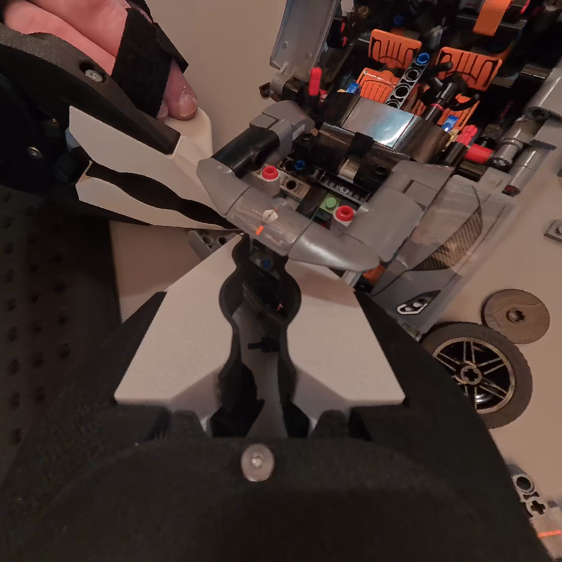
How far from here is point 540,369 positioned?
136mm

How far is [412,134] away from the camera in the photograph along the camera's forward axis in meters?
0.111

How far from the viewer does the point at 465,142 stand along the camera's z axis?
0.119 metres

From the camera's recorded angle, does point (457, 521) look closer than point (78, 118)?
Yes

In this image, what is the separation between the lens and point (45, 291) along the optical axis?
0.185 metres

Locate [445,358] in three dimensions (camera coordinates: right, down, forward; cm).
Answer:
(7.1, 3.3, 13.4)

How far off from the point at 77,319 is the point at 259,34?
22.9cm

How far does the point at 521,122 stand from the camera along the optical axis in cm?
11.1

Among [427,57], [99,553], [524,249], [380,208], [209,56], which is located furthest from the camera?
[209,56]

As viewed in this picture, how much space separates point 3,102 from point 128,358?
0.116 meters

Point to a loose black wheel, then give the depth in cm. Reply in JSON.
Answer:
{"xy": [478, 373], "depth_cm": 12.9}

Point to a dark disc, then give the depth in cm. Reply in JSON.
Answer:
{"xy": [515, 316], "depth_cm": 13.9}

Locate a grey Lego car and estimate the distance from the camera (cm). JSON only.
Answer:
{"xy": [437, 217], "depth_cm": 10.4}

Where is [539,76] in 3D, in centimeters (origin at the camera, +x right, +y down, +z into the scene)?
(9.6, -7.7, 11.0)

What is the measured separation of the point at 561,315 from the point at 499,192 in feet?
0.248

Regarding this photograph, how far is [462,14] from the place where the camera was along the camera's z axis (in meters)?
0.112

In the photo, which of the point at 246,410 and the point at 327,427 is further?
the point at 246,410

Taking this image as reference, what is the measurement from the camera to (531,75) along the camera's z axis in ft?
0.364

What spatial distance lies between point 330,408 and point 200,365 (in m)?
0.032

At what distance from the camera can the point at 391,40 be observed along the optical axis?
0.125 metres

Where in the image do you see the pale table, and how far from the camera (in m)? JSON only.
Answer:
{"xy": [222, 32], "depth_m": 0.197}
